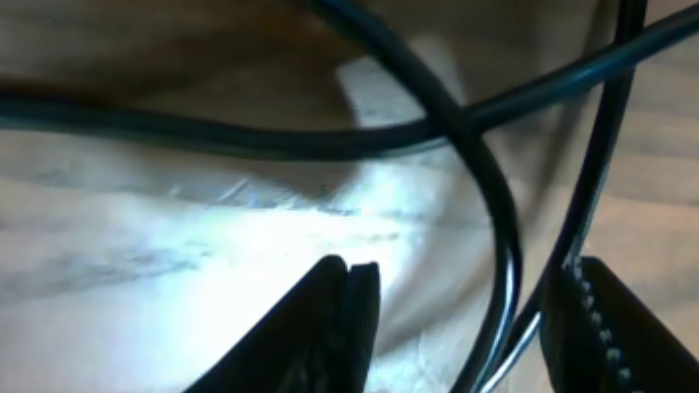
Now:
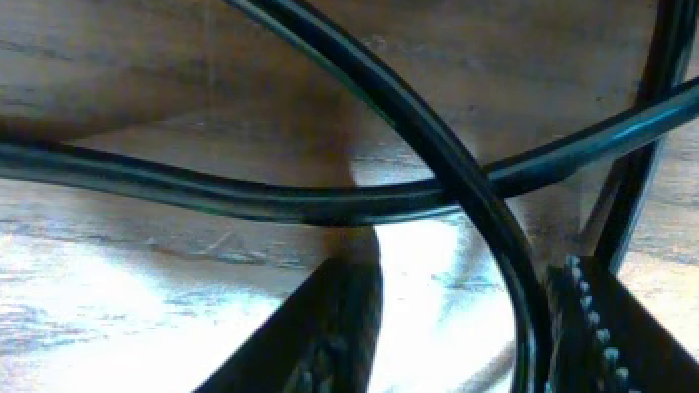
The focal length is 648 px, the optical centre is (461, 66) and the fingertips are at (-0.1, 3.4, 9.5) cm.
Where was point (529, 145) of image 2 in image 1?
[501, 88]
